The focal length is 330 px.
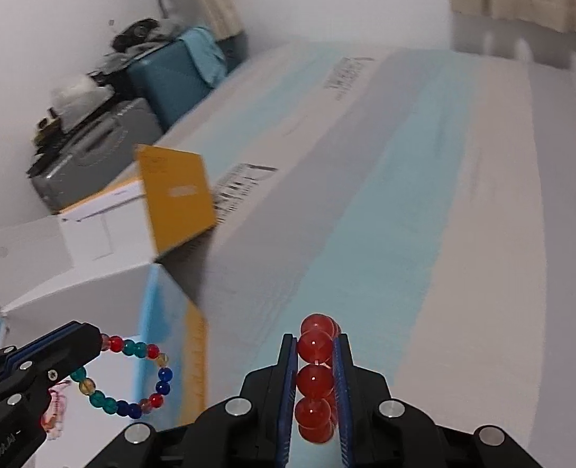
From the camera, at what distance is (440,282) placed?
356mm

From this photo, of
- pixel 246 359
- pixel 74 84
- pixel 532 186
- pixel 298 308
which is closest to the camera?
pixel 246 359

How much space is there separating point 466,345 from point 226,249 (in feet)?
1.172

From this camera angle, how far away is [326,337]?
0.120 m

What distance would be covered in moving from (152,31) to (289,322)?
3.829ft

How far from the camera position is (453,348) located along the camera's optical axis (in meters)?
0.290

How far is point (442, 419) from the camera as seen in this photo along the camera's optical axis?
0.242 m

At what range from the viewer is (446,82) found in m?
0.734

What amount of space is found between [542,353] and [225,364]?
357 mm

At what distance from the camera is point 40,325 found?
1.262 feet

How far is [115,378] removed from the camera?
1.218 ft

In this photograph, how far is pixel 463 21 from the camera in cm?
78.8

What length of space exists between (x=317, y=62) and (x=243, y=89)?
0.262 metres

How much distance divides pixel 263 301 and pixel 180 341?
0.398ft

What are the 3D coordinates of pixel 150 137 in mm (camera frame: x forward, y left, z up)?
(1022, 476, 339)

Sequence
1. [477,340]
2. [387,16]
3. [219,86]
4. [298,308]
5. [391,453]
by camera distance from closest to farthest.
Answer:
[391,453] < [477,340] < [298,308] < [387,16] < [219,86]

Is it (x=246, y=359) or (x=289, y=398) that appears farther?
(x=246, y=359)

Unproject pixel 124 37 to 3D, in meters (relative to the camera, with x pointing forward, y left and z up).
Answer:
(0.925, 0.612, 0.727)

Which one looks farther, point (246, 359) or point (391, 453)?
point (246, 359)

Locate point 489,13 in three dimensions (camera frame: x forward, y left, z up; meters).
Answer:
(0.640, -0.546, 0.658)

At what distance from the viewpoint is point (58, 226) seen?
0.560m

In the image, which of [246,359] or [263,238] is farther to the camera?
[263,238]

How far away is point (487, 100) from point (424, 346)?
2.158 ft
